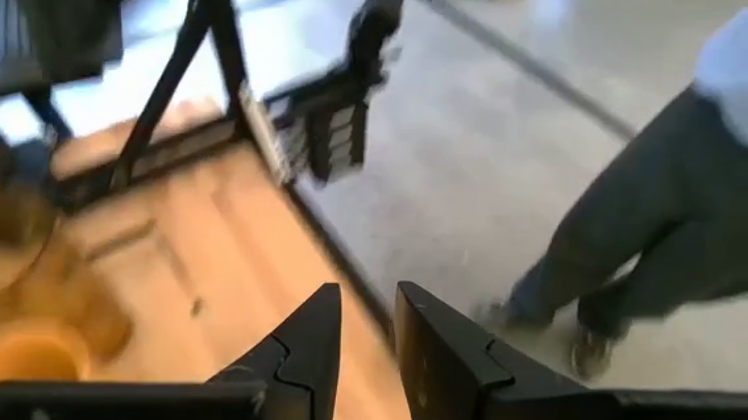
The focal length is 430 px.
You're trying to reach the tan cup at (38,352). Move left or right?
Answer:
Left, that's it.
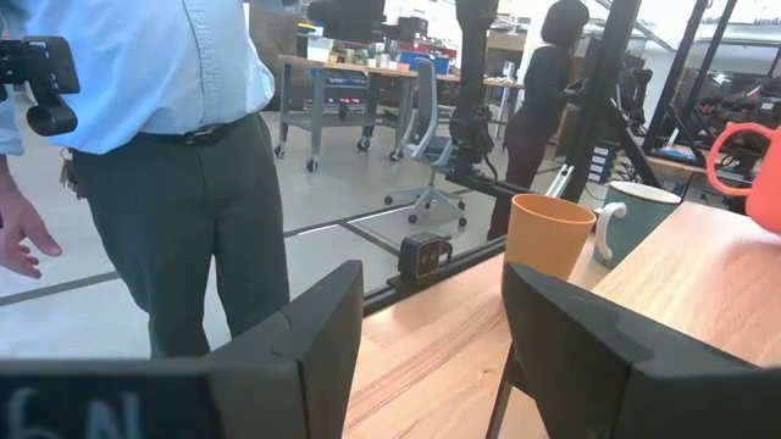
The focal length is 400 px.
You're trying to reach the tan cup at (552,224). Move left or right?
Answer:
Right, that's it.
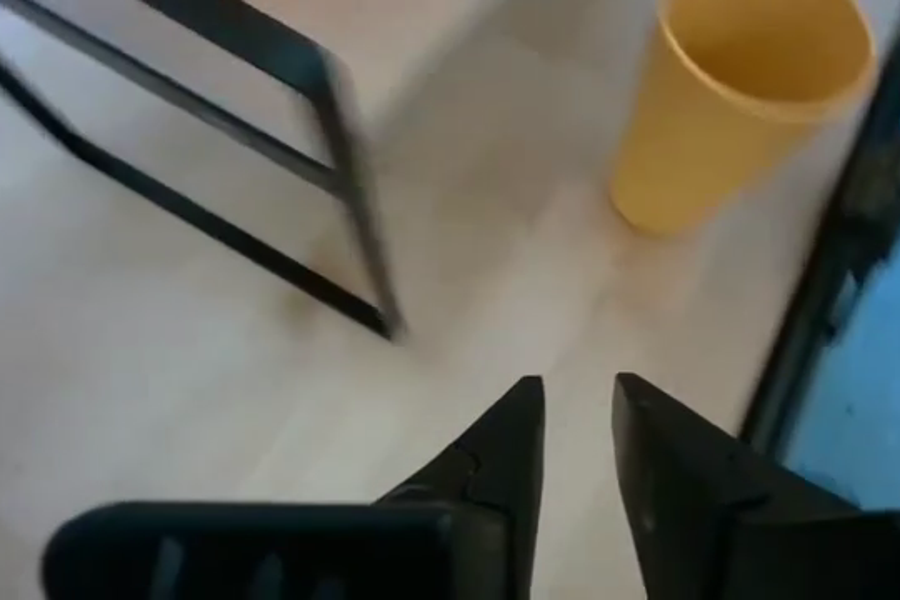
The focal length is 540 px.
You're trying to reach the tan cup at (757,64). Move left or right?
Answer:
Right, that's it.
